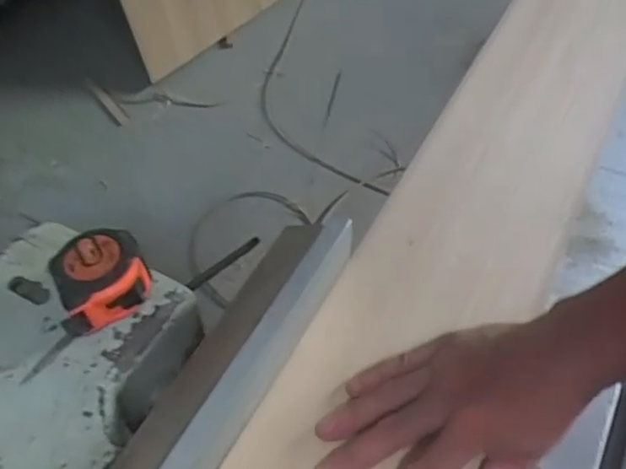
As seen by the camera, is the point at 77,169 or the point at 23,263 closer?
the point at 23,263

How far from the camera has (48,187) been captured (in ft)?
6.782

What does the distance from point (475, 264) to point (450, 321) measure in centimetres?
6.0

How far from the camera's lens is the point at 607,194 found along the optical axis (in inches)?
23.35

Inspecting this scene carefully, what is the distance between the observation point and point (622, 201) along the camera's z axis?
59.3 cm

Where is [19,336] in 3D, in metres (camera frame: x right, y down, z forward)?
(-0.217, 0.075, 0.472)

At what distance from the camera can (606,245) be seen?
0.570 meters

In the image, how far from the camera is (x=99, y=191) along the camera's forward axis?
6.799 ft

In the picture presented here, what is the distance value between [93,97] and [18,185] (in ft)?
1.355

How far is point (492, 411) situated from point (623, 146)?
14.09 inches

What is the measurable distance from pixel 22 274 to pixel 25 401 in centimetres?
10.8

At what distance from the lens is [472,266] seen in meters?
0.543

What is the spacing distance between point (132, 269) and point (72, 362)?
3.16 inches

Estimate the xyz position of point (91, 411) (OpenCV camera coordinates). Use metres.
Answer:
(-0.150, 0.120, 0.432)

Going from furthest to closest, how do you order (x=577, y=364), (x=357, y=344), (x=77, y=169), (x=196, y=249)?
(x=77, y=169)
(x=196, y=249)
(x=357, y=344)
(x=577, y=364)

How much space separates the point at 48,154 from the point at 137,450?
1.938 metres

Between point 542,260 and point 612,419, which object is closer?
point 612,419

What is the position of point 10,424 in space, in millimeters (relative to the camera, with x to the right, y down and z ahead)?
(-204, 128, 430)

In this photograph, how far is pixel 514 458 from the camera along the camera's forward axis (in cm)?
41.0

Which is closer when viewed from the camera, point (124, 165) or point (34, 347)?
point (34, 347)

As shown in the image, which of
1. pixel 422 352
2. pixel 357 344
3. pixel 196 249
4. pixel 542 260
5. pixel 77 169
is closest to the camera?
pixel 422 352

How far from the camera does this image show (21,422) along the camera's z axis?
0.431 m

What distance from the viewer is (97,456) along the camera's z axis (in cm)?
41.4
